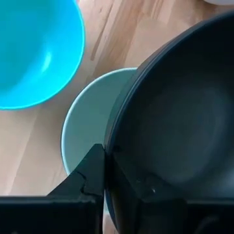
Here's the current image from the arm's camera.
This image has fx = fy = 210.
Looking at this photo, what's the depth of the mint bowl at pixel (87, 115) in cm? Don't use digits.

Twenty-three centimetres

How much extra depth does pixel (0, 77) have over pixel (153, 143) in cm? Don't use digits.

Nine centimetres

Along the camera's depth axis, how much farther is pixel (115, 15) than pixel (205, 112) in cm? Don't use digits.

Fifteen centimetres

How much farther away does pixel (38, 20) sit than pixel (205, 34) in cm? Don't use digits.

Thirteen centimetres

